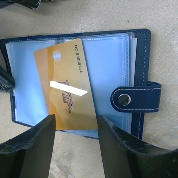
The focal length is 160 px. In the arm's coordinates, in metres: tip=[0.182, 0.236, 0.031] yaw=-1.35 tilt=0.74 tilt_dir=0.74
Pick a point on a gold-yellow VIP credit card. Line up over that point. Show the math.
Gold-yellow VIP credit card: at (66, 85)
Spot straight below the gripper: (80, 116)
Gap right in the picture ≈ -0.015 m
Gap up in the picture ≈ 0.029 m
Picture right, in the arm's axes = (cos(yaw), sin(yaw)) = (cos(-1.35), sin(-1.35)) = (0.219, -0.976)
Picture up, in the arm's axes = (-sin(yaw), cos(yaw)) = (0.976, 0.219)
Move = gap right · picture right + gap up · picture up = -0.015 · (0.219, -0.976) + 0.029 · (0.976, 0.219) = (0.025, 0.021) m
New position = tip + move = (0.182, 0.236) + (0.025, 0.021) = (0.207, 0.257) m
Distance to move = √(0.025² + 0.021²) = 0.033 m
Lined up before moving (within 0.02 m)? 0.033 ≥ 0.02, so no
